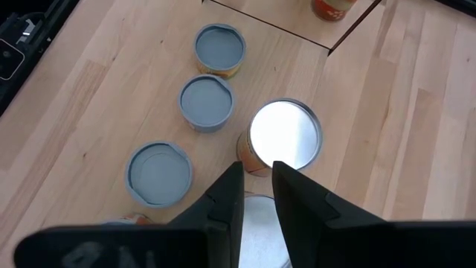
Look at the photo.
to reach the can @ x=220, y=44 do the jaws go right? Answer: Nope
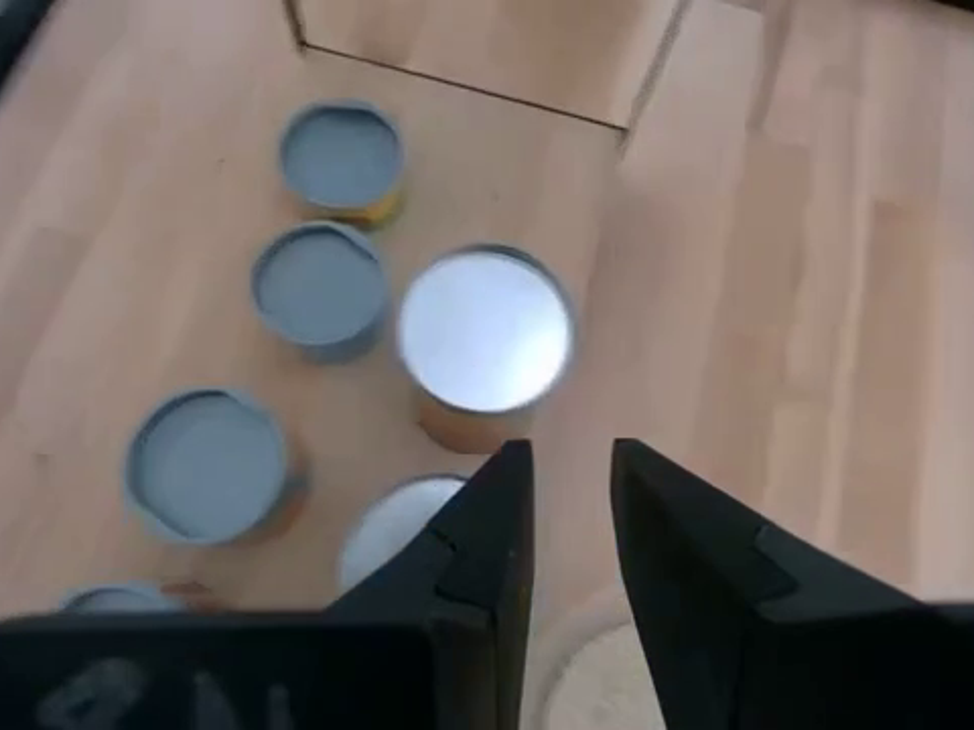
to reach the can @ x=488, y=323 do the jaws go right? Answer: Nope
